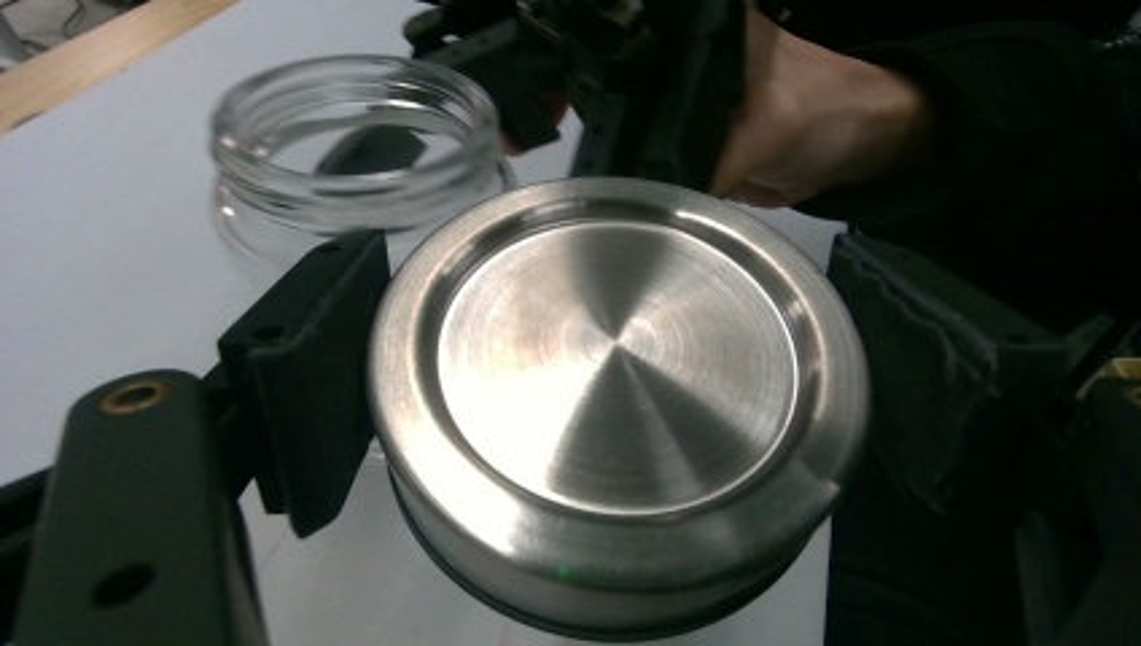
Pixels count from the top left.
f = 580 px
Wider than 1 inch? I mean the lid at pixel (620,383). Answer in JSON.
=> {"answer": true}
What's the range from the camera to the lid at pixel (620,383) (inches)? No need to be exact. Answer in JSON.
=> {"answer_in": 3}
